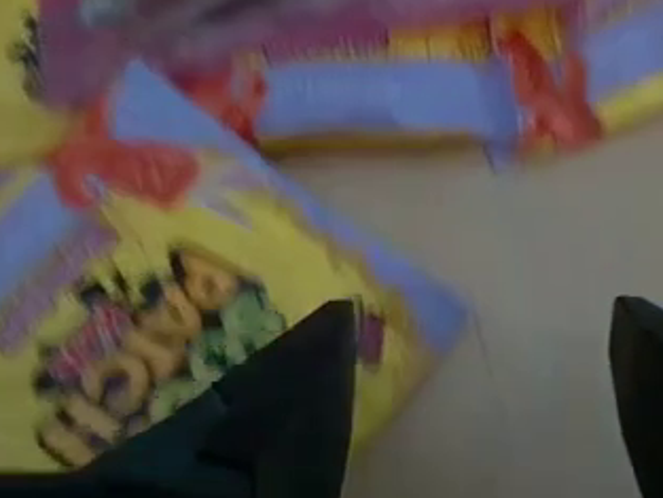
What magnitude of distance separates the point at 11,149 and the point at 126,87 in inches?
1.09

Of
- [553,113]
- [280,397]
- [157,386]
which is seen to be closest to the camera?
[280,397]

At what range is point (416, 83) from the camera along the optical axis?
5.32 inches

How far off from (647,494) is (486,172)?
0.224ft

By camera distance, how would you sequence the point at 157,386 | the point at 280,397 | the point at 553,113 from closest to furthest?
1. the point at 280,397
2. the point at 157,386
3. the point at 553,113

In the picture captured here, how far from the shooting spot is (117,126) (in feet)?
0.438

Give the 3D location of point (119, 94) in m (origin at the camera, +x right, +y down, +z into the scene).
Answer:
(-0.041, -0.030, 0.138)

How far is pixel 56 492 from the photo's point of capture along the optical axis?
0.128ft

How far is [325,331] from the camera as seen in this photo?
93 mm

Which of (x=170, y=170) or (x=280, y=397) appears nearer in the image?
(x=280, y=397)

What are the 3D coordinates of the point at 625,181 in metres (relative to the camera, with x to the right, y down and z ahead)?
(0.059, -0.014, 0.133)

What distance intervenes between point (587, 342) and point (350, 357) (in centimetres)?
4.9

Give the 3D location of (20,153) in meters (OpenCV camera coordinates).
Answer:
(-0.062, -0.020, 0.146)

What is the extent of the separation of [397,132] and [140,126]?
4.9 centimetres

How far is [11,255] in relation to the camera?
0.121 metres

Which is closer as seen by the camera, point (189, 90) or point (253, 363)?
point (253, 363)

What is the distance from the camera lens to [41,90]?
145 mm

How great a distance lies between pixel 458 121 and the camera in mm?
134

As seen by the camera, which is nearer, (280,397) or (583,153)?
(280,397)

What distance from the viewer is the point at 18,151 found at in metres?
0.146

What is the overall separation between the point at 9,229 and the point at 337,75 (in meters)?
0.065

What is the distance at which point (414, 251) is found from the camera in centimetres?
13.2
